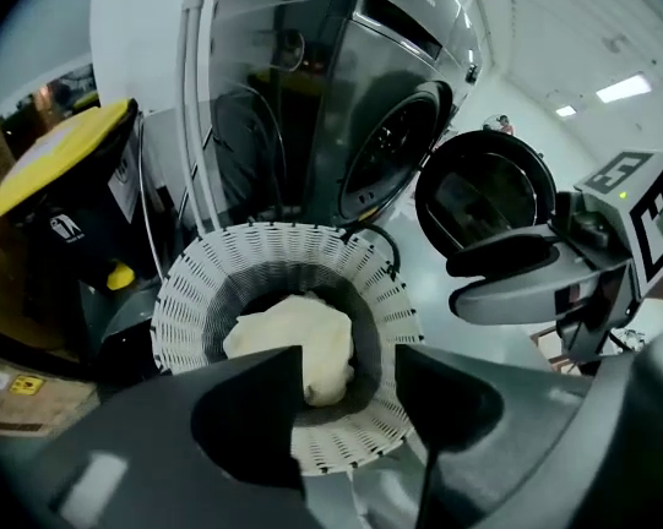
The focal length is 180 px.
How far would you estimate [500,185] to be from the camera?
0.377m

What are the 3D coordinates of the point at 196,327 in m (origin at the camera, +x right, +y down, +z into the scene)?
(-0.246, 0.115, 0.294)

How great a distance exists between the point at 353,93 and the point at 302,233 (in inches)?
9.81

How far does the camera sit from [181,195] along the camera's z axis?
554mm

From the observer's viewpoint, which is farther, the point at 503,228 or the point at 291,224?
the point at 503,228

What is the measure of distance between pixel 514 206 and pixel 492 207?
6.7 cm

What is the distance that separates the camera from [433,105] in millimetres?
324

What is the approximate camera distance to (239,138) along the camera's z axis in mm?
358

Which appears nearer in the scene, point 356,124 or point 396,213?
point 356,124

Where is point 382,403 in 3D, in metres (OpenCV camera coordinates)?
(0.100, 0.288, 0.322)

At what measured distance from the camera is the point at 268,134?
0.276 m

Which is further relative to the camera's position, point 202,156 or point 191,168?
point 191,168

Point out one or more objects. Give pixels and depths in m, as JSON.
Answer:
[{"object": "cloth", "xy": [293, 338], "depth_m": 0.419}]

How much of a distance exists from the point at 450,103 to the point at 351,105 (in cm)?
36.8

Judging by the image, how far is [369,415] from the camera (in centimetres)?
31.5

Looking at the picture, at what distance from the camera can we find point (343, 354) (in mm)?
425

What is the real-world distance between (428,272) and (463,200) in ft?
1.603

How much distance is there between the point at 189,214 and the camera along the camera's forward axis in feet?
2.233
